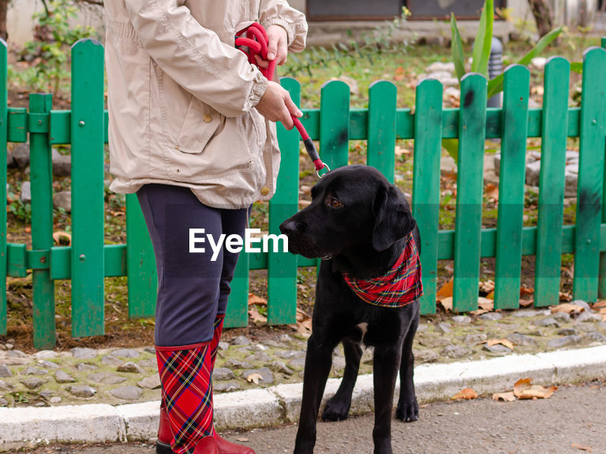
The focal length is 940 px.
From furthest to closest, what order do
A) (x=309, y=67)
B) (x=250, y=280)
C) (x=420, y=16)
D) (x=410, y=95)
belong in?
(x=420, y=16) > (x=410, y=95) > (x=309, y=67) > (x=250, y=280)

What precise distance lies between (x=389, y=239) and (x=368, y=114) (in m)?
1.71

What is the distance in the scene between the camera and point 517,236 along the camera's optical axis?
4.86m

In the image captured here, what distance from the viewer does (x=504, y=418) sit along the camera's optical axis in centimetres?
369

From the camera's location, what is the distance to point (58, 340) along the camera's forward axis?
14.0 ft

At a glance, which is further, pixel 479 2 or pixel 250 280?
pixel 479 2

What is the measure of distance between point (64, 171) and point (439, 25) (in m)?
12.0

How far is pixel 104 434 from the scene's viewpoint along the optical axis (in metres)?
3.38

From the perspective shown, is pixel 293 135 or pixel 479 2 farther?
pixel 479 2

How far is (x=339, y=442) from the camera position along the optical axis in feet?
11.2

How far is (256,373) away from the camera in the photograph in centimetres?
393

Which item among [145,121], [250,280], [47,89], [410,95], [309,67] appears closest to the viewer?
[145,121]

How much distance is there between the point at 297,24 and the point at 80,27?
15.3ft

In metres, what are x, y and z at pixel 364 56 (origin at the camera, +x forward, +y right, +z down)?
(7.29, 0.47, -1.32)

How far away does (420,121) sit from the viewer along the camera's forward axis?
15.0ft

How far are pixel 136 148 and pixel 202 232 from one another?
30cm

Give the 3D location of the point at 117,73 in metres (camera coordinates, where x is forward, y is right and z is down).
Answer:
(2.75, -0.54, -0.44)

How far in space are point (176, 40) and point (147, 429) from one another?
1538 millimetres

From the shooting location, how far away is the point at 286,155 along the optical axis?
441 cm

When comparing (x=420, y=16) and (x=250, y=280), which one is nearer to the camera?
(x=250, y=280)

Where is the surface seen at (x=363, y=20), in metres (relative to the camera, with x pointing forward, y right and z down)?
(17.84, 1.14, -3.89)

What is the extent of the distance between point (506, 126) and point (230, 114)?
2.43 m

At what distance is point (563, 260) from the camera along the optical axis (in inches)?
225
